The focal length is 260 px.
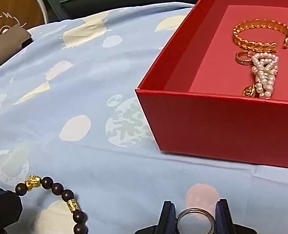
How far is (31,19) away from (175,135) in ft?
3.83

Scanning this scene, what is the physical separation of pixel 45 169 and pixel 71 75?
11.5 cm

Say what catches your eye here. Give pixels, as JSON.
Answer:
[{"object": "silver ring", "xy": [197, 230]}, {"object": "pearl bracelet", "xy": [264, 74]}, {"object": "gold bangle", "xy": [261, 35]}]

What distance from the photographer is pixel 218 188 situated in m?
0.13

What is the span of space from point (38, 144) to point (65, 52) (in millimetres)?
162

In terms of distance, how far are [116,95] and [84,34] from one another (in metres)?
0.17

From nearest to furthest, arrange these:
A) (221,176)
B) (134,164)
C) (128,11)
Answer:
(221,176) < (134,164) < (128,11)

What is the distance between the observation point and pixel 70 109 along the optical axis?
0.23 m

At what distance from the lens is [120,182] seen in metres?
0.15

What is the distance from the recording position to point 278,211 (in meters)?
0.11

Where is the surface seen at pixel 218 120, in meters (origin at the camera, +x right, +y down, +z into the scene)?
(0.034, 0.001, 0.116)

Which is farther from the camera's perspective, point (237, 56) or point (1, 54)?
point (1, 54)

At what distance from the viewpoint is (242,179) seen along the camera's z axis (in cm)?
12.7

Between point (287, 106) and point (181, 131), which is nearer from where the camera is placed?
point (287, 106)

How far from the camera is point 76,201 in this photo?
0.501 ft

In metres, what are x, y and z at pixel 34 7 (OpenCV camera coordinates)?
(-0.534, -0.513, 1.053)

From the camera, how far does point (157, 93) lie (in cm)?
12.0

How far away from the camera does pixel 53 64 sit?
312mm
